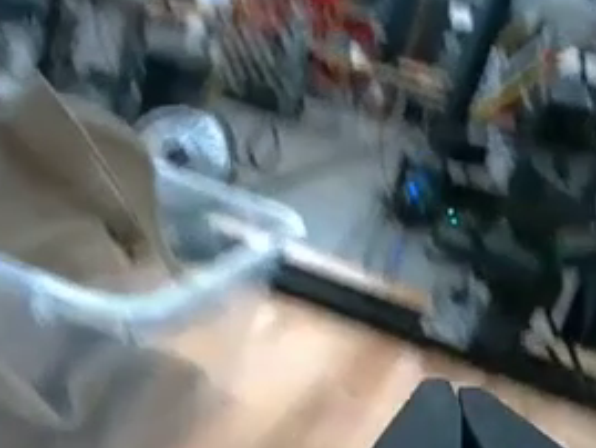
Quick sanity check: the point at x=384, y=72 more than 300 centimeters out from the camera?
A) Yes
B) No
A)
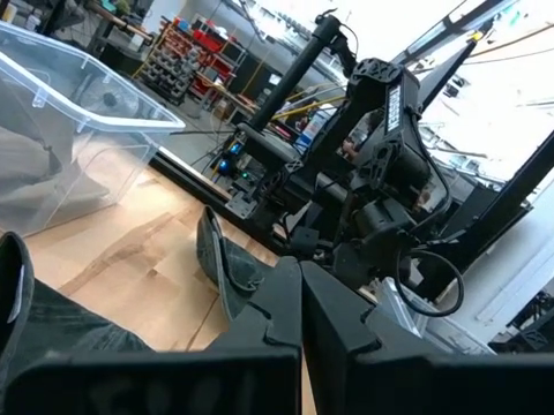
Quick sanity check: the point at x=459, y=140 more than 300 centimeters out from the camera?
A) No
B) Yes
B)
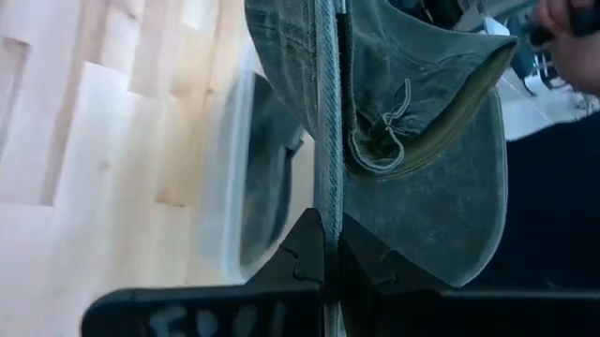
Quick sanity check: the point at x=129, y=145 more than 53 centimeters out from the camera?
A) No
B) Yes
A)
